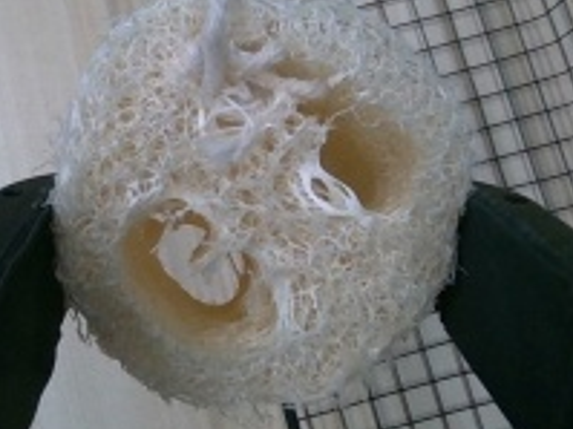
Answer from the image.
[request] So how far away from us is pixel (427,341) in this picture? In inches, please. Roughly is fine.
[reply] 10
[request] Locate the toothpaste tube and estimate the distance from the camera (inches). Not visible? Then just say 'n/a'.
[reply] n/a
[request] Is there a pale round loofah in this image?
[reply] Yep
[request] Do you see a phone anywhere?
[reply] Nope
